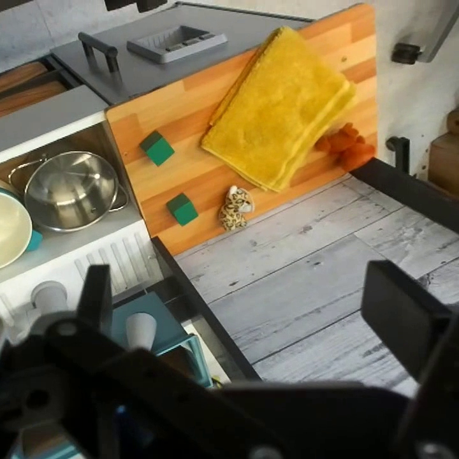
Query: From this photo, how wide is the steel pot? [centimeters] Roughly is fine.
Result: ~13cm
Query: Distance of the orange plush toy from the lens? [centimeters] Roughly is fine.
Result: ~68cm
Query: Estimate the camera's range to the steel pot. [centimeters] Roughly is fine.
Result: ~66cm
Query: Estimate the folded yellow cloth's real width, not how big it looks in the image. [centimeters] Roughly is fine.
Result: ~18cm
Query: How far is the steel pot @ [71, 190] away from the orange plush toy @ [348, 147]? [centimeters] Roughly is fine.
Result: ~40cm
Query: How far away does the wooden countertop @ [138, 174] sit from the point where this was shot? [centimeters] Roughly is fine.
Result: ~61cm
